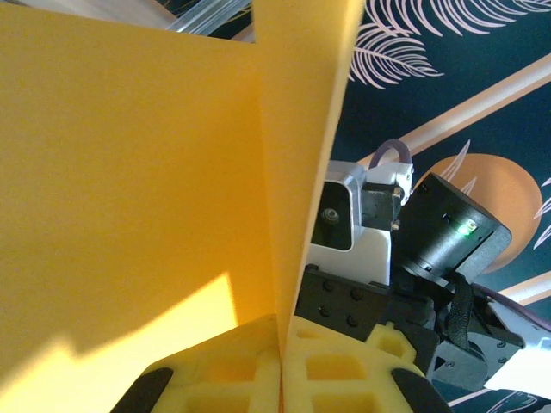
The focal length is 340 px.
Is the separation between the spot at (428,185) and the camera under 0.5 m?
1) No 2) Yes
2) Yes
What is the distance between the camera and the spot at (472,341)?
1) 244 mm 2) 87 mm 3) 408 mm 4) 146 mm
1) 244 mm
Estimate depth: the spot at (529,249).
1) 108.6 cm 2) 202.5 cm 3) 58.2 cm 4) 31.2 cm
3) 58.2 cm
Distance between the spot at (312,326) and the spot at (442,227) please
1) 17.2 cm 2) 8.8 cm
1) 17.2 cm
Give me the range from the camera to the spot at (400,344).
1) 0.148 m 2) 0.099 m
1) 0.148 m
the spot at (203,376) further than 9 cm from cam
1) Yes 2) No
2) No
